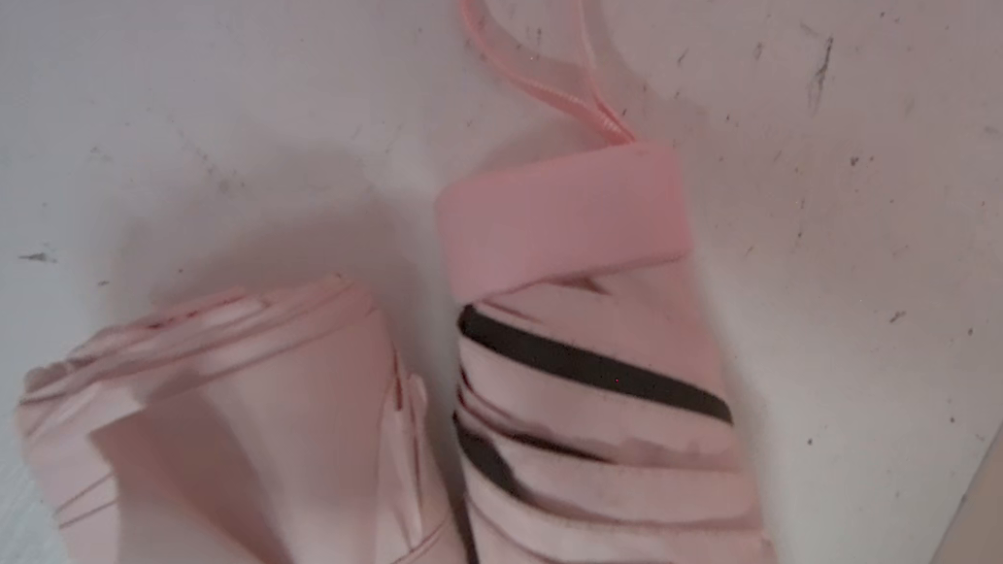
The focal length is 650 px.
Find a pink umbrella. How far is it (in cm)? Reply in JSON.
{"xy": [610, 487], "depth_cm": 12.7}
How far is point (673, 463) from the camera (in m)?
0.132
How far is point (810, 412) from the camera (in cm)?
17.3
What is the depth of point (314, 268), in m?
0.152
